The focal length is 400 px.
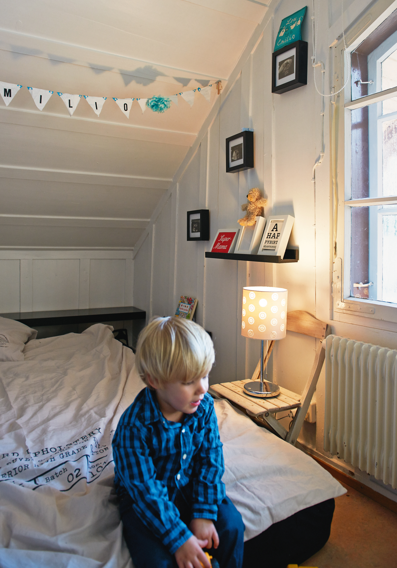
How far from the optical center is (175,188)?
3.30m

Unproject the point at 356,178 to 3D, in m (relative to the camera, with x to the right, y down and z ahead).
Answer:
(0.74, -0.49, 1.87)

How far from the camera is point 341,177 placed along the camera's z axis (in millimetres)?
1844

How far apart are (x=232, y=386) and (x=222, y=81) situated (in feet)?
6.41

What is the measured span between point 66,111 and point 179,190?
3.44 ft

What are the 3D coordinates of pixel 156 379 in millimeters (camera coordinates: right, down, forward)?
(-111, 248, 1048)

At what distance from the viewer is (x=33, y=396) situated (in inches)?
81.7

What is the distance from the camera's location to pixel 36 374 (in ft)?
7.82

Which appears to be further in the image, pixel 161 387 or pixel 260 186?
pixel 260 186

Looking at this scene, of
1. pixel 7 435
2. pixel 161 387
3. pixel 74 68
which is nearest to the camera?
pixel 161 387

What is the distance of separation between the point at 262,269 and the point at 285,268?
0.19 metres

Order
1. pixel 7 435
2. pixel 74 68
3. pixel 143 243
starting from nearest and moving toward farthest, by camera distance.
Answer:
pixel 7 435 < pixel 74 68 < pixel 143 243

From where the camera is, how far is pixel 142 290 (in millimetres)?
4047

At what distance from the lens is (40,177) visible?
2965 mm

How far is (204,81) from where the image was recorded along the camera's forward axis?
262 cm

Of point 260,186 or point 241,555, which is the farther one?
point 260,186

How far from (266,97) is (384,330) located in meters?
1.45

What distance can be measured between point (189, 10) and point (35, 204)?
6.05 ft

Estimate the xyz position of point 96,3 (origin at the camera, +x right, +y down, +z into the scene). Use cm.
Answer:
(-51, -141, 201)

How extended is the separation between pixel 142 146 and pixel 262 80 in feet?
3.33

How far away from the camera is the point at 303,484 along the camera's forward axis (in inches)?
55.1

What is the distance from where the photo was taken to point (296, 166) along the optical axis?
2092 millimetres

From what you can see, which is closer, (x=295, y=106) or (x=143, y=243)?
(x=295, y=106)
